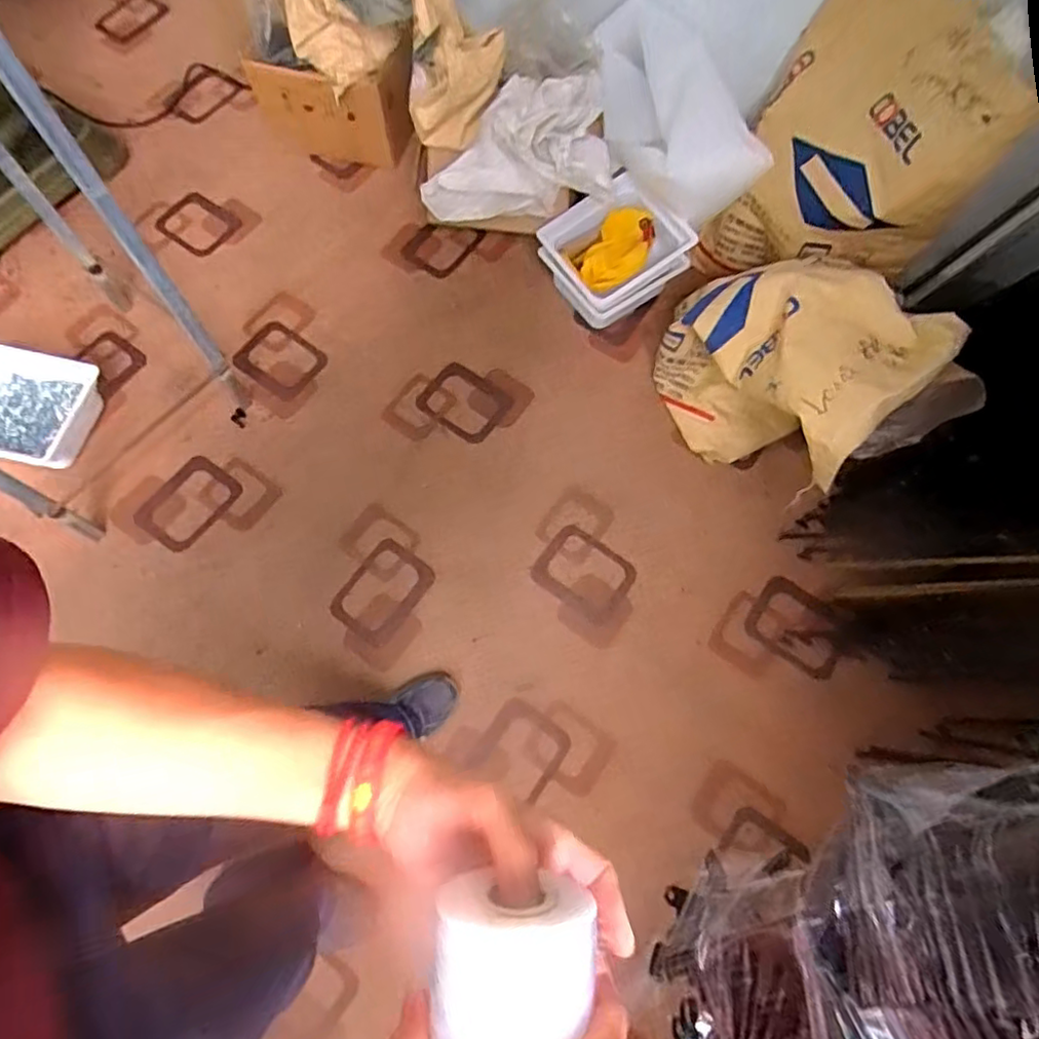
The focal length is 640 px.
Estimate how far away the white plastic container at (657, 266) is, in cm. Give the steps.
Edges: (570, 306), (688, 225)
Real size ≈ 30.8 cm
Apparent size = √((688 - 570)² + (306 - 225)²) = 143 px
Distance from the camera = focal length × real size / apparent size = 640 × 30.8 / 143 = 137.8 cm
